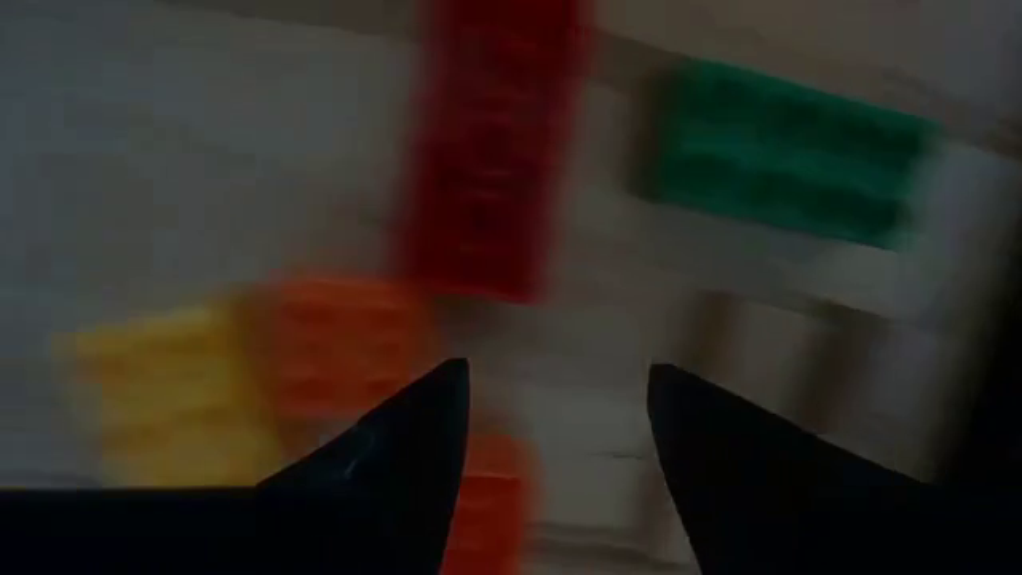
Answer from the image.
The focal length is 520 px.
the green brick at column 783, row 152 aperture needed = 0.032 m.
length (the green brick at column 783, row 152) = 0.065 m.
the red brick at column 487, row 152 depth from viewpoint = 0.108 m.
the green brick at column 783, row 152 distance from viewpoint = 0.118 m.
